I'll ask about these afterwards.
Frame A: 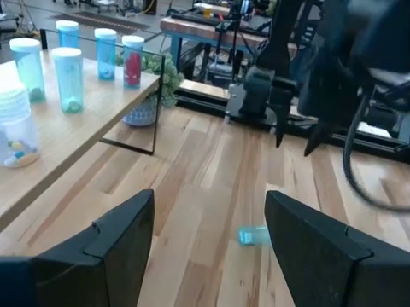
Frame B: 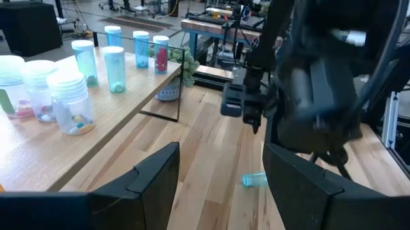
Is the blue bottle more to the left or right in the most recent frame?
left
